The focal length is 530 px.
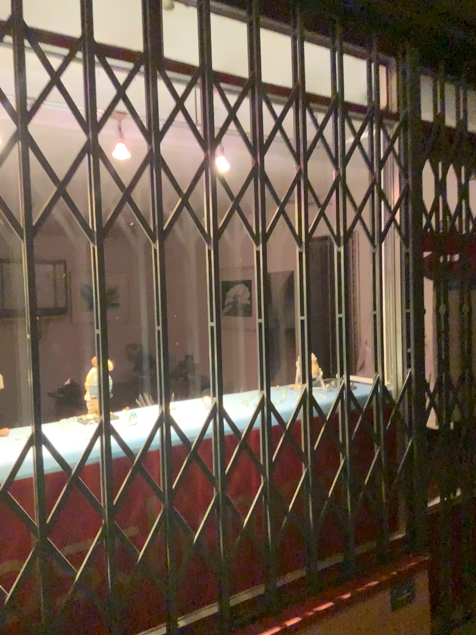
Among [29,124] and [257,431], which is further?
[29,124]

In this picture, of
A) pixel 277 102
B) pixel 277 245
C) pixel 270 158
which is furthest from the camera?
pixel 277 245

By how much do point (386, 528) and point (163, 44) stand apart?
169 cm

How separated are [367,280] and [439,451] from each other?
1.25 m

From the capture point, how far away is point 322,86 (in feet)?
5.97

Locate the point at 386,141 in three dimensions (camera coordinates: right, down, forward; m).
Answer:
(0.51, -0.58, 1.80)

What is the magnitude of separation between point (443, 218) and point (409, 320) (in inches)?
15.0

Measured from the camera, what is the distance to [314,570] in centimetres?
163

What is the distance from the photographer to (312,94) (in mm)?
1795

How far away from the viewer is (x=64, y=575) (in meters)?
1.21

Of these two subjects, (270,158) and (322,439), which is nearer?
(322,439)

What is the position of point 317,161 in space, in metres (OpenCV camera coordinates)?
(0.39, -0.72, 2.56)

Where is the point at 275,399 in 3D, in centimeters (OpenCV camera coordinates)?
(12, 28, 170)

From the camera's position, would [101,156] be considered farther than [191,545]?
No

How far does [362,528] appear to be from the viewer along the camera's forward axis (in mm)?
1766

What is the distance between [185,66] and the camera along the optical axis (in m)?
1.38

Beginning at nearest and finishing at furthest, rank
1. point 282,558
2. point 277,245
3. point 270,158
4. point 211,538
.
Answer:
point 211,538 → point 282,558 → point 270,158 → point 277,245

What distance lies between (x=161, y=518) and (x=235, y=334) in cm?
293

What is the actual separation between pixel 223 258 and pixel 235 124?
272cm

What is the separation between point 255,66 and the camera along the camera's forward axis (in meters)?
1.56

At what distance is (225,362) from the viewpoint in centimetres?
419

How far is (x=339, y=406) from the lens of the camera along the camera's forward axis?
5.61 ft

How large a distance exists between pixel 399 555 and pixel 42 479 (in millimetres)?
1224
